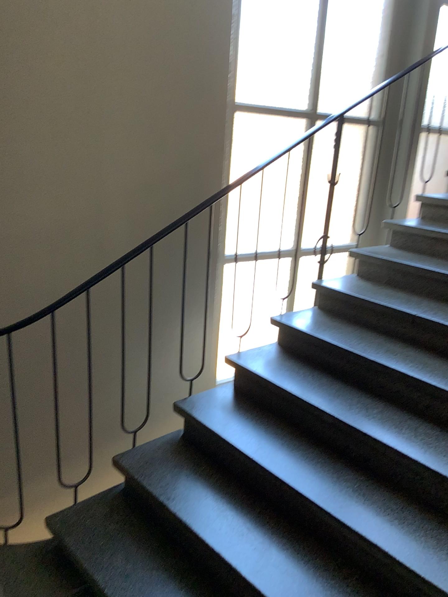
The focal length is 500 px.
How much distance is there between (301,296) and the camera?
334 centimetres

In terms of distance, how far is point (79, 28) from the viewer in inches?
78.7

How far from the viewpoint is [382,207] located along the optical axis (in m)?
3.62

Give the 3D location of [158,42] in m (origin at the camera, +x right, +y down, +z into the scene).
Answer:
(-0.29, -1.11, 2.20)

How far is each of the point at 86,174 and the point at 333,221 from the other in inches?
73.7

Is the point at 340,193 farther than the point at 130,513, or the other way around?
the point at 340,193

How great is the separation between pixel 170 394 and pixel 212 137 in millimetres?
1402

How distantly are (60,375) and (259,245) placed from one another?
139 centimetres

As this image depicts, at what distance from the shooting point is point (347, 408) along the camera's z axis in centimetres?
209

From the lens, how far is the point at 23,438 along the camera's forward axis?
7.64ft

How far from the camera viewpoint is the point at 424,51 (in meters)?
3.30

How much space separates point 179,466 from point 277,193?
1615 millimetres

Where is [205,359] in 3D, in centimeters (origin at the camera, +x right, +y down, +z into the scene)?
(-10, 39, 291)

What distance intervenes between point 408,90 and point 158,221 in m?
2.09

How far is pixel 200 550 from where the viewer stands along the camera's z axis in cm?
181

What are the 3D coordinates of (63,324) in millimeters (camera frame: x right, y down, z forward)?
(-745, 150, 2312)

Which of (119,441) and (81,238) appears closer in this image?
(81,238)

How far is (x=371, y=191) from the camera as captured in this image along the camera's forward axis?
3.61m

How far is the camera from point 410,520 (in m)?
1.69

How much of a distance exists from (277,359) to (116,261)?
3.10ft

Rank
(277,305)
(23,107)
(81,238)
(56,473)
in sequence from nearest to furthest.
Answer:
(23,107)
(81,238)
(56,473)
(277,305)

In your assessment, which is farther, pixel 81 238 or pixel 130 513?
pixel 81 238

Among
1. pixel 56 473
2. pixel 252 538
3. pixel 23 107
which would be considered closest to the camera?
pixel 252 538
